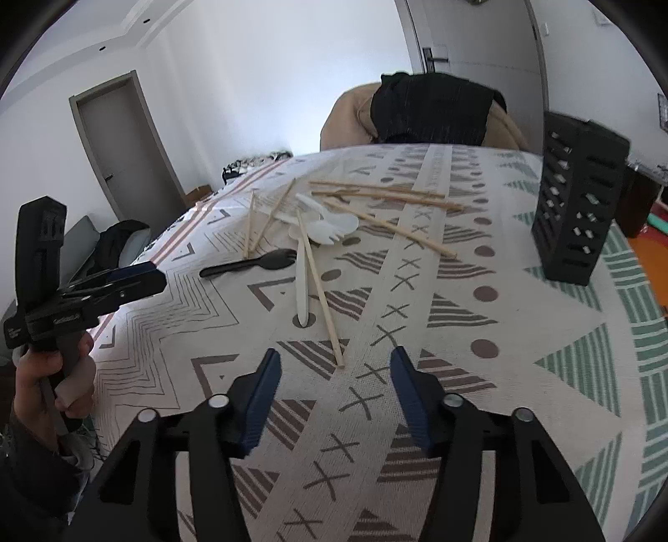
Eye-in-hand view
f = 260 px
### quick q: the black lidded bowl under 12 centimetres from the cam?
I can't find the black lidded bowl in this picture.

### how far away is pixel (x=457, y=96) from the camera in this shot
(in cm)
41.1 centimetres

### Can you tell how far pixel (x=325, y=127) is from the camera? (in cm)
59.2 centimetres

### Point to the black spork, then give the depth in cm.
(x=250, y=264), 24.6 centimetres

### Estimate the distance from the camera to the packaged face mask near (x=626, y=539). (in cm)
I'd need a view that shows the packaged face mask, and this one doesn't.

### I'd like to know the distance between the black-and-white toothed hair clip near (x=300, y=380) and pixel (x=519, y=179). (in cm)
I can't spot any black-and-white toothed hair clip.

